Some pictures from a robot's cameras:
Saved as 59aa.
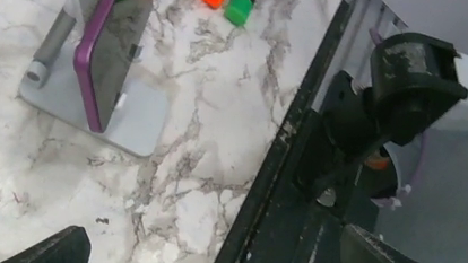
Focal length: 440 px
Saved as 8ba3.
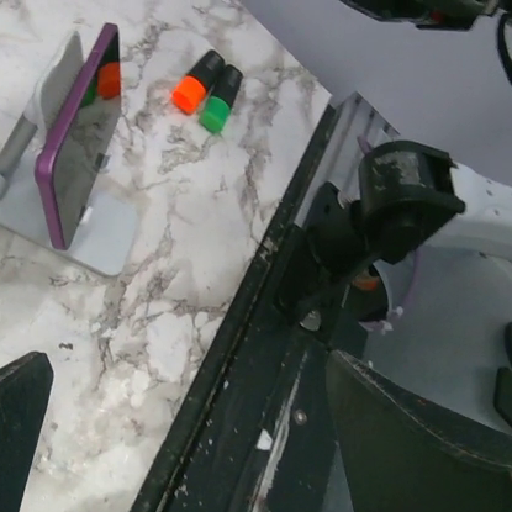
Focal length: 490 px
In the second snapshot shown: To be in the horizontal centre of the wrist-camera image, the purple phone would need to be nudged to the right.
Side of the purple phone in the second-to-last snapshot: left.
